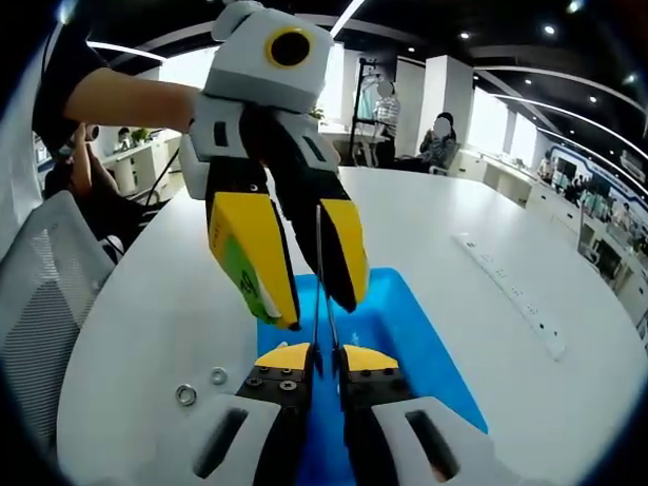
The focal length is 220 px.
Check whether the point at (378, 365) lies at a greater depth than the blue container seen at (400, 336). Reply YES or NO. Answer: NO
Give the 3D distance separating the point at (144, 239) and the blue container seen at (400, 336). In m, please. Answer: 0.402
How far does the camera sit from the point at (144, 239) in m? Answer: 0.292
